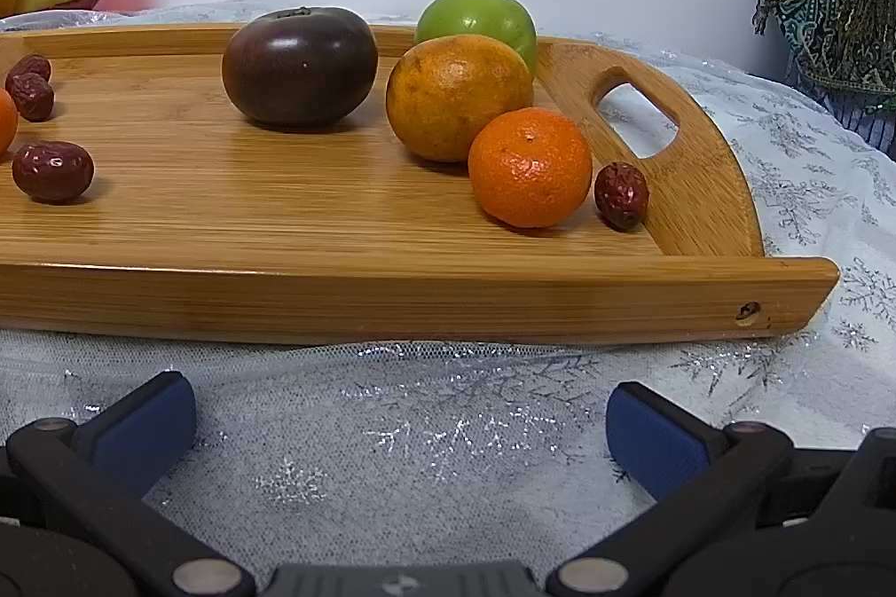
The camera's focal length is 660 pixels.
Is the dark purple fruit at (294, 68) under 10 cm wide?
Yep.
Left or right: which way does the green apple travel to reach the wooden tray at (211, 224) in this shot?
Left.
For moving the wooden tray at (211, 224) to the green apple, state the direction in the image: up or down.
Up.
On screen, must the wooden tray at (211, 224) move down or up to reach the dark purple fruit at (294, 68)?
Up.
